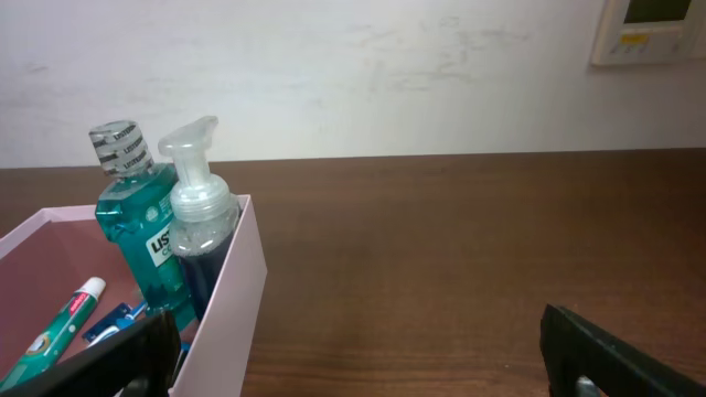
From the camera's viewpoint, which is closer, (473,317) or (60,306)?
(473,317)

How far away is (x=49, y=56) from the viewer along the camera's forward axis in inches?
22.32

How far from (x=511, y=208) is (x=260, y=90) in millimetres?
416

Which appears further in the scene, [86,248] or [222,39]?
[222,39]

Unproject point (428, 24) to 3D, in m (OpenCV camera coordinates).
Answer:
(0.115, -0.252, 0.520)

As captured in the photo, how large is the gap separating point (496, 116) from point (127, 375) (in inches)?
23.86

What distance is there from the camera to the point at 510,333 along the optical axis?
293 mm

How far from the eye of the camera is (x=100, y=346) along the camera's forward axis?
0.073 meters

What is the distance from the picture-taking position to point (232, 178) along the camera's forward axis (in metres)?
0.581

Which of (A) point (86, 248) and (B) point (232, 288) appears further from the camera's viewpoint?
(A) point (86, 248)

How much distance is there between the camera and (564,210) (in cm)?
44.8

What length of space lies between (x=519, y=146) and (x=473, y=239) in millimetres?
282

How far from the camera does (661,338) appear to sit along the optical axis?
0.927ft

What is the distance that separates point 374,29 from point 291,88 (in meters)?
0.157

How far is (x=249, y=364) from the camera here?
281mm

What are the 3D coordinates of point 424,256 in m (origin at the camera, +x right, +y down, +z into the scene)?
(0.080, 0.063, 0.384)

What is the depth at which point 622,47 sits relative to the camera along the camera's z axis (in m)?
0.511
